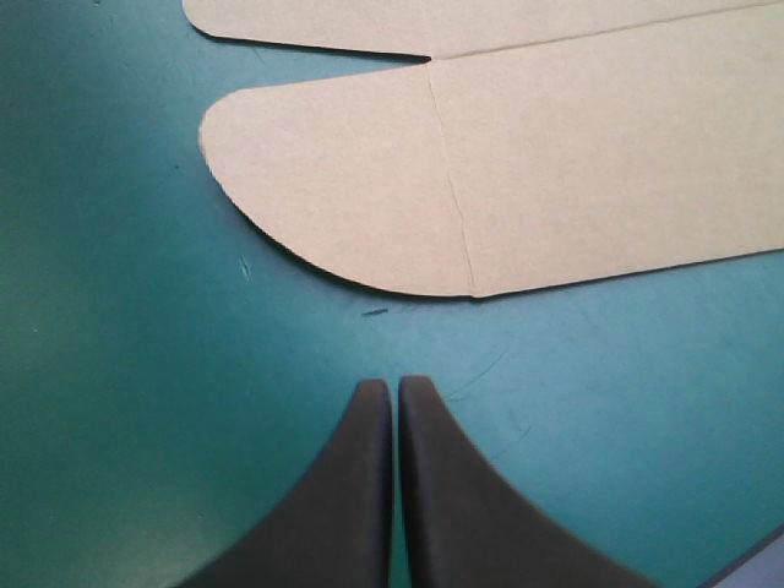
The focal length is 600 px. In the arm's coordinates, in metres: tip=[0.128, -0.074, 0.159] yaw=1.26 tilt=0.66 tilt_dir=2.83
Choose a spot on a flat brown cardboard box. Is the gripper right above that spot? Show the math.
Flat brown cardboard box: pixel (588, 147)
Spot straight below the gripper: (394, 435)
Error right in the image: about 0.077 m
Error up in the image: about 0.106 m
Image right, in the arm's axes = (cos(yaw), sin(yaw)) = (cos(1.26), sin(1.26)) = (0.306, 0.952)
Image up, in the arm's axes = (-sin(yaw), cos(yaw)) = (-0.952, 0.306)
Move = error right * image right + error up * image up = 0.077 * (0.306, 0.952) + 0.106 * (-0.952, 0.306) = (-0.077, 0.106) m
New position = tip + move = (0.128, -0.074) + (-0.077, 0.106) = (0.051, 0.032) m
Length of the move = sqrt((-0.077)^2 + 0.106^2) = 0.131 m
Lined up (within 0.02 m)? 0.131 >= 0.02, so no
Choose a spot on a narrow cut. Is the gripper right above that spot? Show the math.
Narrow cut: pixel (328, 63)
Spot straight below the gripper: (394, 435)
Error right in the image: about -0.023 m
Error up in the image: about 0.150 m
Image right, in the arm's axes = (cos(yaw), sin(yaw)) = (cos(1.26), sin(1.26)) = (0.306, 0.952)
Image up, in the arm's axes = (-sin(yaw), cos(yaw)) = (-0.952, 0.306)
Move = error right * image right + error up * image up = -0.023 * (0.306, 0.952) + 0.150 * (-0.952, 0.306) = (-0.150, 0.024) m
New position = tip + move = (0.128, -0.074) + (-0.150, 0.024) = (-0.022, -0.050) m
Length of the move = sqrt((-0.150)^2 + 0.024^2) = 0.152 m
Lined up (within 0.02 m)? 0.152 >= 0.02, so no
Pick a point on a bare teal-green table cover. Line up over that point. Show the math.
Bare teal-green table cover: pixel (124, 369)
Spot straight below the gripper: (394, 435)
Error right in the image: about -0.096 m
Error up in the image: about 0.026 m
Image right, in the arm's axes = (cos(yaw), sin(yaw)) = (cos(1.26), sin(1.26)) = (0.306, 0.952)
Image up, in the arm's axes = (-sin(yaw), cos(yaw)) = (-0.952, 0.306)
Move = error right * image right + error up * image up = -0.096 * (0.306, 0.952) + 0.026 * (-0.952, 0.306) = (-0.054, -0.083) m
New position = tip + move = (0.128, -0.074) + (-0.054, -0.083) = (0.074, -0.157) m
Length of the move = sqrt((-0.054)^2 + (-0.083)^2) = 0.099 m
Lined up to begin with (within 0.02 m)? 0.099 >= 0.02, so no
